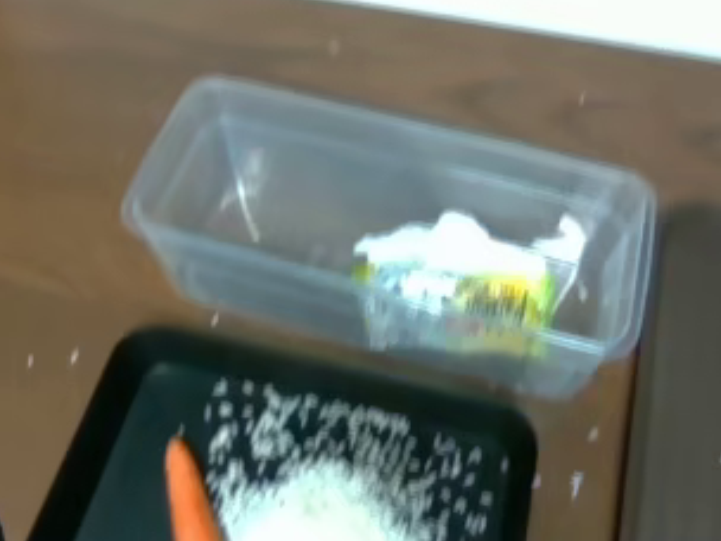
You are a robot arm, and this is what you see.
Camera distance of the surface at [186, 217] (centimeters)? Tell me briefly.
Close to 55.5 cm.

Give me the range from the camera to the surface at [107, 88]. (in centimeters) Tell me briefly.
Close to 67.0 cm.

Find the real distance, not the image one, between the surface at [437, 164] and the surface at [653, 359]. (in centimeters) Tell me briefly.
About 20.0 cm apart.

How far off is the surface at [515, 217] from whoever took this picture (centimeters)? Answer in a sentence.
That's 54.6 cm.

Which is nearest the camera out of the surface at [470, 380] and the surface at [281, 84]? Answer in a sentence.
The closer one is the surface at [470, 380].

Estimate how far from the lens the surface at [653, 359] is. (in centimeters) Tell me briefly.
Depth: 52.7 cm.

How far from the camera would you say the surface at [437, 164] is (centimeters)? Answer in a sentence.
It's roughly 53.1 cm from the lens.

What distance separates the surface at [470, 380] from the surface at [515, 217] (centimeters)? Tell me briefly.
12.1 cm

